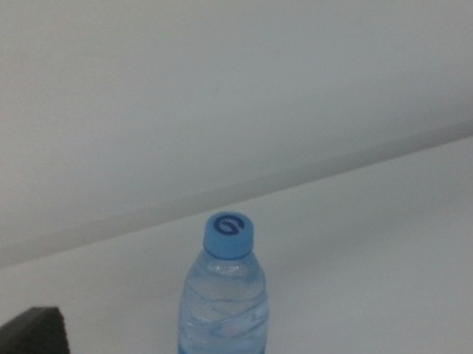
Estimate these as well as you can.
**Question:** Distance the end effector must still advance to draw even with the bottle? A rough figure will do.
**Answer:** 24 centimetres.

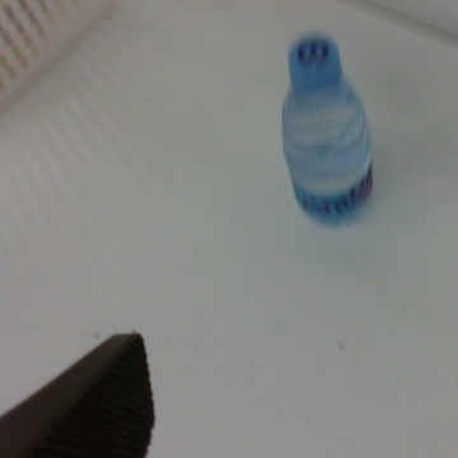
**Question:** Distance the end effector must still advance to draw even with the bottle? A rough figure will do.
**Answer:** 29 centimetres.

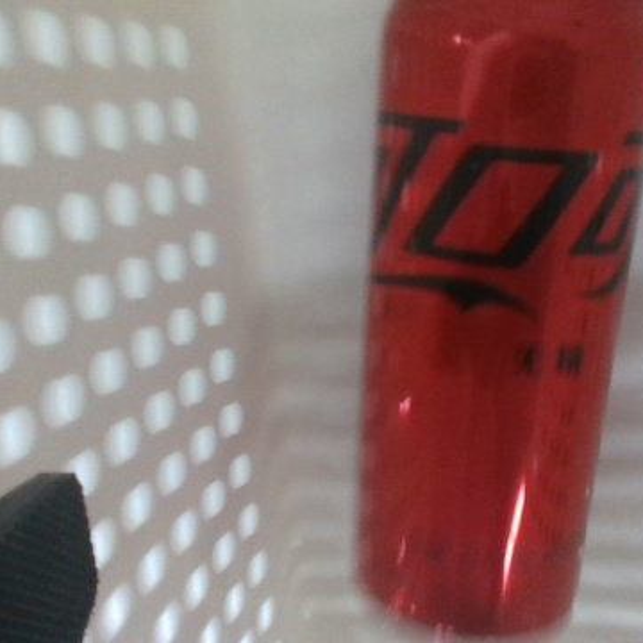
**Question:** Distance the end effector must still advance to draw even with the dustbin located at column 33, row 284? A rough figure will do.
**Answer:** 5 centimetres.

